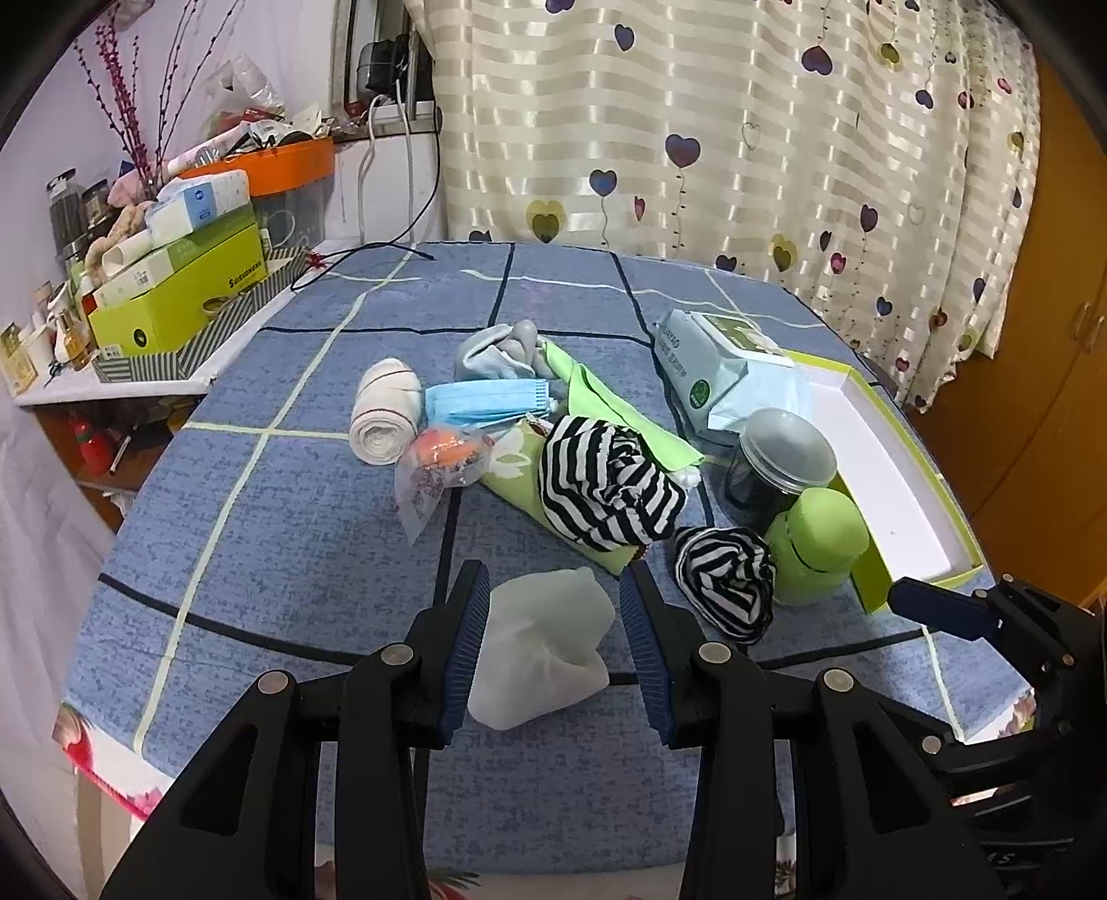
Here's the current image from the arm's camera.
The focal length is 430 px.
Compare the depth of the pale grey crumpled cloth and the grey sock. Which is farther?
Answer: I'd go with the grey sock.
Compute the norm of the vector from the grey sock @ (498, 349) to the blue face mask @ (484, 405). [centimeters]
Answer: I'd say 3.9cm.
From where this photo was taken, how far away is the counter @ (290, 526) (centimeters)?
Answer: 22.8cm or so.
